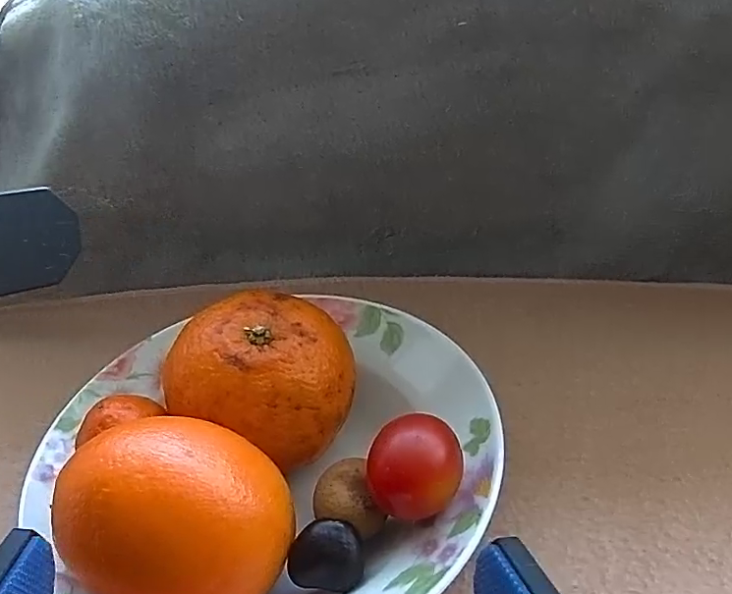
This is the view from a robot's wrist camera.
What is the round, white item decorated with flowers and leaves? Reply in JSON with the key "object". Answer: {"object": "plate"}
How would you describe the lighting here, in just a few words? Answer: Soft daylight, fairly even
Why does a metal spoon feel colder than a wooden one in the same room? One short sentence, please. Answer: Metal conducts heat away from your hand faster than wood does.
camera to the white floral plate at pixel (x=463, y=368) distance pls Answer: around 22.7 cm
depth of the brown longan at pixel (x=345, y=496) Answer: around 18.8 cm
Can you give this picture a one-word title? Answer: Fruit
